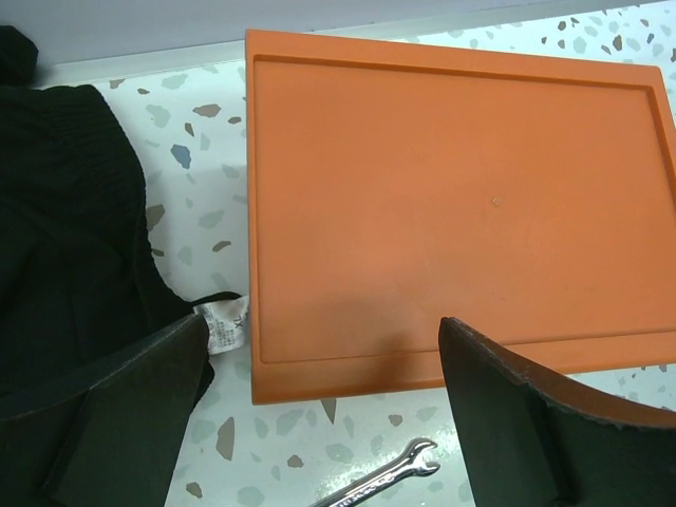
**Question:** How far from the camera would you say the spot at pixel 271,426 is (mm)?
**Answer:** 288 mm

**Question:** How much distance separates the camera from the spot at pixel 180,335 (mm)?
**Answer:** 122 mm

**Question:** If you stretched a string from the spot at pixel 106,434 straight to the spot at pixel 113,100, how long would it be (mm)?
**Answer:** 308 mm

